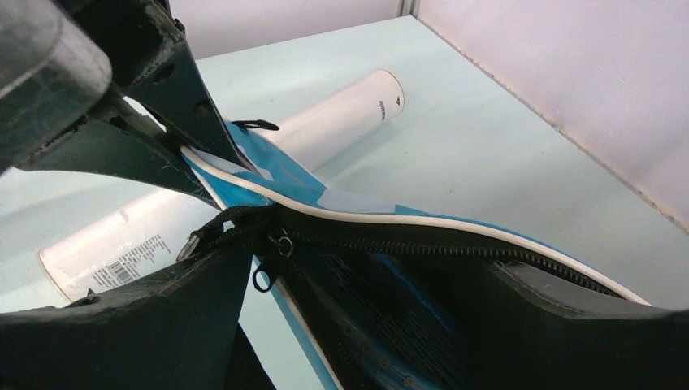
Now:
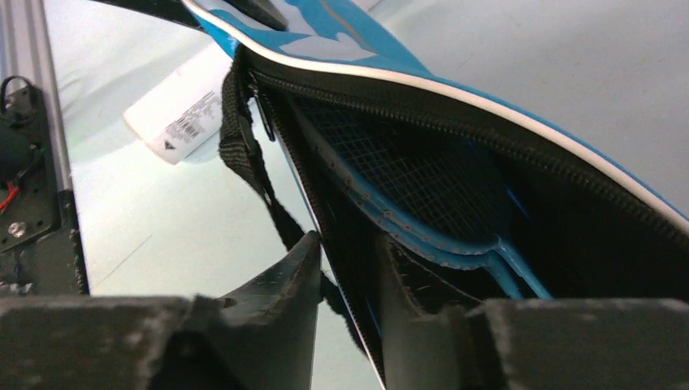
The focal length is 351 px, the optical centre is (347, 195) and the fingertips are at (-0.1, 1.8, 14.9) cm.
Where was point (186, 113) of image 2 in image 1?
[122, 257]
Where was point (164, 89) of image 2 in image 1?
[102, 229]
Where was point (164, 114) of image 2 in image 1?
[93, 256]
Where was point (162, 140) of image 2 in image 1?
[85, 286]
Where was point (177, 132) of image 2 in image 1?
[106, 278]
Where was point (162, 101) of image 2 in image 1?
[96, 242]
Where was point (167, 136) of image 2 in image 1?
[93, 283]
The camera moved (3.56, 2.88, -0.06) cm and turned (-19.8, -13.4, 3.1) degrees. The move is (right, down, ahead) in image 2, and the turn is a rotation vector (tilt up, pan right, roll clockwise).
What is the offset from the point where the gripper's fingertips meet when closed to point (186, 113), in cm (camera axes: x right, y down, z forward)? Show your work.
Same point in image 1: (122, 257)
Lens distortion: small
Corrected for the turn = (122, 257) rotated by (19.8, 13.4, -3.1) degrees = (226, 143)
Disparity in x = 226 − 186 = 40 px
Pixels from centre = 226 − 347 = -121 px
Depth = (focal length × move right − pixels from centre × move ahead) ÷ disparity = (351 × 3.56 − (-121) × (-0.06)) ÷ 40 = (1249.56 − 7.26) ÷ 40 = 1242.3 ÷ 40 = 31.1 cm
Right of the camera ≈ -14.4 cm
Down from the camera ≈ -7.3 cm
From the fingertips = (right, down, depth) − fingertips = (-14.4, -7.3, 31.1) − (-0.1, 1.8, 14.9) = (-14.3, -9.1, 16.2) cm
If I closed now, would that point be between the fingertips? no
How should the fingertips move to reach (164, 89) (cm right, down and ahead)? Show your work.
Same point in image 1: (102, 229)
Lens distortion: small
Corrected for the turn = (102, 229) rotated by (19.8, 13.4, -3.1) degrees = (204, 119)
Disparity in x = 204 − 164 = 40 px
Pixels from centre = 204 − 347 = -143 px
Depth = (focal length × move right − pixels from centre × move ahead) ÷ disparity = (351 × 3.56 − (-143) × (-0.06)) ÷ 40 = (1249.56 − 8.58) ÷ 40 = 1240.98 ÷ 40 = 31.0 cm
Right of the camera = (x − centre x) × depth ÷ focal length = (164 − 347) × 31.0 ÷ 351 = -16.2 cm
Down from the camera = (y − centre y) × depth ÷ focal length = (89 − 195) × 31.0 ÷ 351 = -9.4 cm
From the fingertips = (right, down, depth) − fingertips = (-16.2, -9.4, 31.0) − (-0.1, 1.8, 14.9) = (-16.1, -11.2, 16.1) cm
If I closed now, would that point be between the fingertips? no
